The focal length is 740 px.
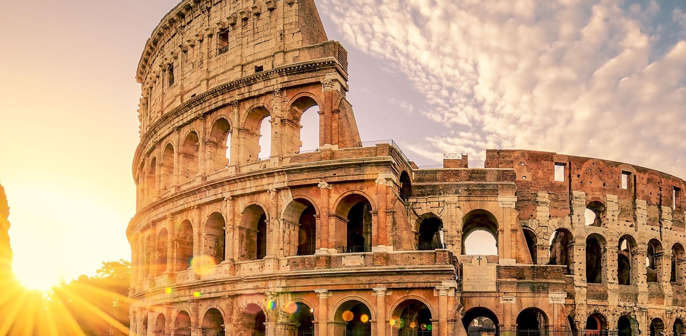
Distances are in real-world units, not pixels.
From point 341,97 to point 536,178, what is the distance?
12960 millimetres

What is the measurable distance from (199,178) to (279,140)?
4.89 m

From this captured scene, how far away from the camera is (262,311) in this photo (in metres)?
31.9

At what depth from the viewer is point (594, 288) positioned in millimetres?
38004

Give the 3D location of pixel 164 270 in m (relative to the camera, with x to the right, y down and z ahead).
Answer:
(-8.76, 5.01, 36.19)

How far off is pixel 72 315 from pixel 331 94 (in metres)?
40.0

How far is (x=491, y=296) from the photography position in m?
32.9

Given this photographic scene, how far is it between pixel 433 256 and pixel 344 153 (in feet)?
18.1

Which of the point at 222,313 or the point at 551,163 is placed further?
the point at 551,163

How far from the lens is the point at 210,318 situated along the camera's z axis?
3230 centimetres

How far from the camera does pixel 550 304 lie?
32.9 m

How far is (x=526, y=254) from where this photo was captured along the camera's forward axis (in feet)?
110

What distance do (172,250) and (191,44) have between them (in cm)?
1019

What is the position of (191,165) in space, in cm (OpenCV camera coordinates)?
(-741, -12, 3628)

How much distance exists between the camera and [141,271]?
126ft

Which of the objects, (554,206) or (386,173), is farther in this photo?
(554,206)

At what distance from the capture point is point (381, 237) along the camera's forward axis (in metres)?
28.5

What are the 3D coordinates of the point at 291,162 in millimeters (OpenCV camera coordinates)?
(-2142, -241, 30719)

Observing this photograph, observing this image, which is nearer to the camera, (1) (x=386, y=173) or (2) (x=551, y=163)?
(1) (x=386, y=173)

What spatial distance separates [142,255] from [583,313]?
74.3 feet

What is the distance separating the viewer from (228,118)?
110 ft
